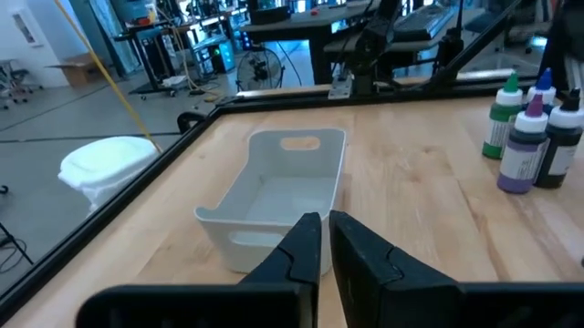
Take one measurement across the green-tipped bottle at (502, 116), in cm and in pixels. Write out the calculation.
Actual size ≈ 11.3 cm
Opposite edges: (486, 156), (518, 80)
Apparent size = sqrt((518 - 486)^2 + (156 - 80)^2) = 82 px
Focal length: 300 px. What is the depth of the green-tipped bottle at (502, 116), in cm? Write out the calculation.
Distance = focal length * actual size / apparent size = 300 * 11.3 / 82 = 41.3 cm
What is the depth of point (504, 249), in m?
0.302
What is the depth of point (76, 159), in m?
1.320
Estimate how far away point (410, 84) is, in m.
0.720
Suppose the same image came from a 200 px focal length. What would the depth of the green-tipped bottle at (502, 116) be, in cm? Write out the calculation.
Distance = focal length * actual size / apparent size = 200 * 11.3 / 82 = 27.6 cm
